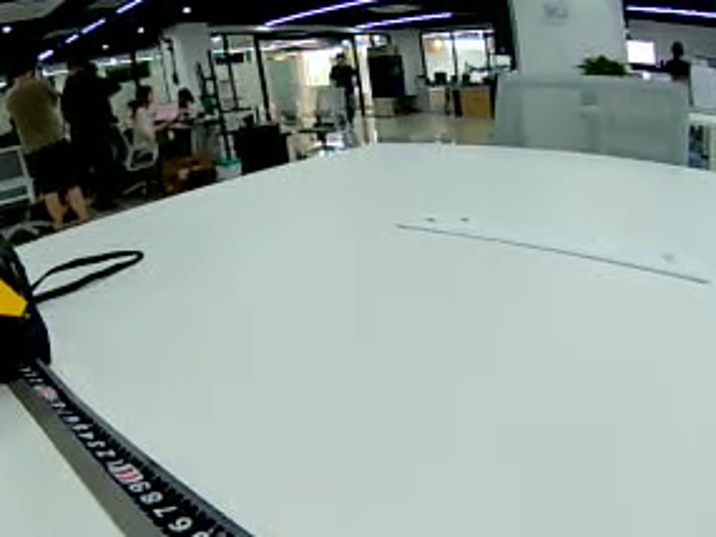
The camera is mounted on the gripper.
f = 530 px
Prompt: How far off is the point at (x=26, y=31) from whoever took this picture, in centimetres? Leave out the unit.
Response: 477.6

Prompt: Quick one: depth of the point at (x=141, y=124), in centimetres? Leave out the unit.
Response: 462.5

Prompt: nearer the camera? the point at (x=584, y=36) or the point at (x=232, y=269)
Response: point at (x=232, y=269)

